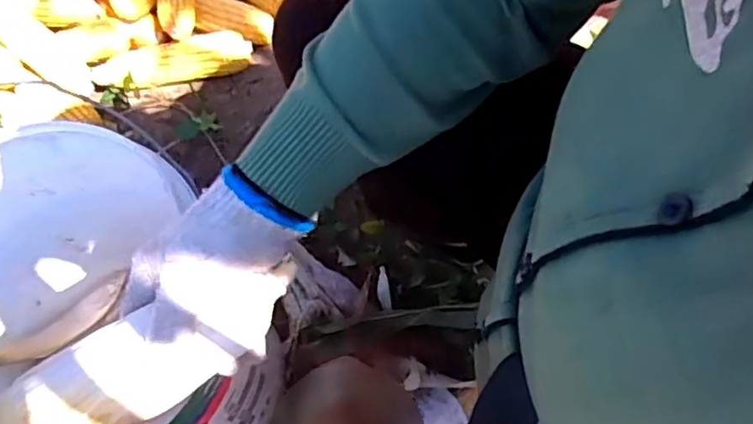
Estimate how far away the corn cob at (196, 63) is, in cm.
88.9
